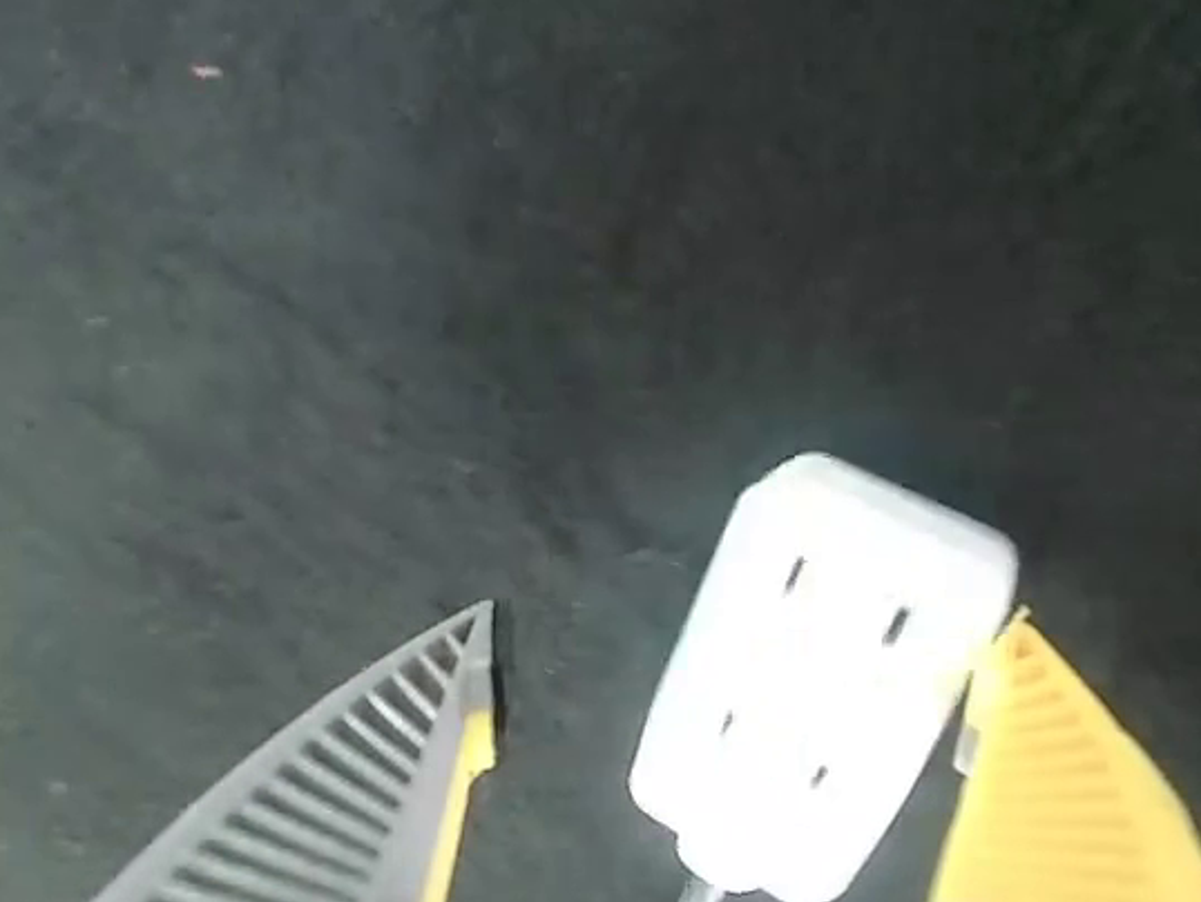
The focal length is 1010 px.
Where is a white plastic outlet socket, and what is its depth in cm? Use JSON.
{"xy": [851, 601], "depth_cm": 11.5}
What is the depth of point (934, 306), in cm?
12.3
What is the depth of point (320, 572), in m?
0.15
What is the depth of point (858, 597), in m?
0.12
